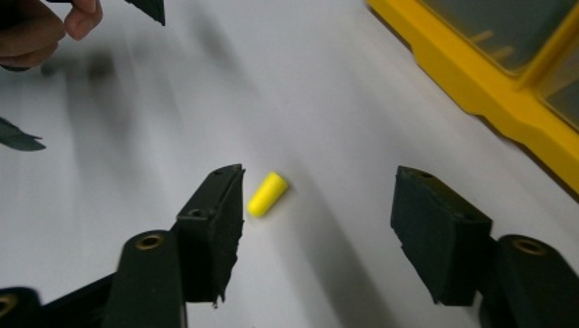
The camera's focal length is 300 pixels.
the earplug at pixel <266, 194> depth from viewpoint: 6 inches
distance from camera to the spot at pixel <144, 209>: 7 inches
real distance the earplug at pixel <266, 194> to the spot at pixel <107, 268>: 4 inches
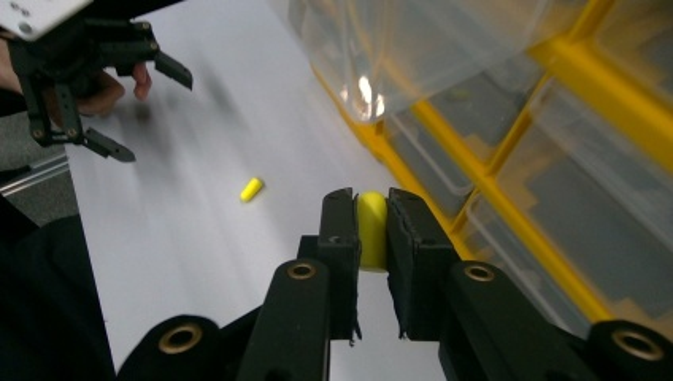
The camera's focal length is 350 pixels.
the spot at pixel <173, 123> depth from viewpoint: 16 inches
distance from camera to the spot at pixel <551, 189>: 7 inches
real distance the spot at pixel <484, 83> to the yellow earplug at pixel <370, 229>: 5 inches
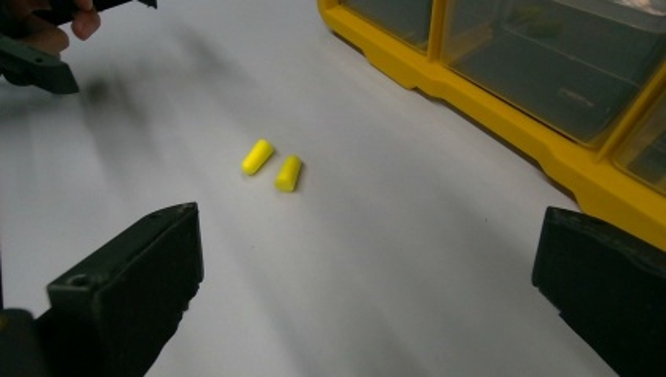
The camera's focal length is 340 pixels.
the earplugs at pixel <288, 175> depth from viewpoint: 8 inches
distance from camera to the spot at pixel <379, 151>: 9 inches
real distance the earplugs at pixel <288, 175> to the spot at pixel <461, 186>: 4 inches
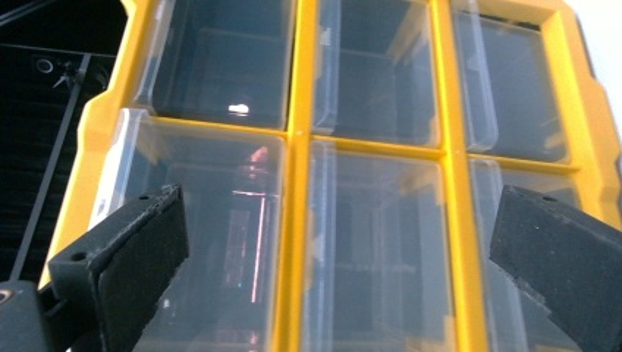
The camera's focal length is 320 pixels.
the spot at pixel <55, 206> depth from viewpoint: 71 inches
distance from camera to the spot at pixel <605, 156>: 8 inches
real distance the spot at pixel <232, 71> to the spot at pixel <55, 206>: 85 inches
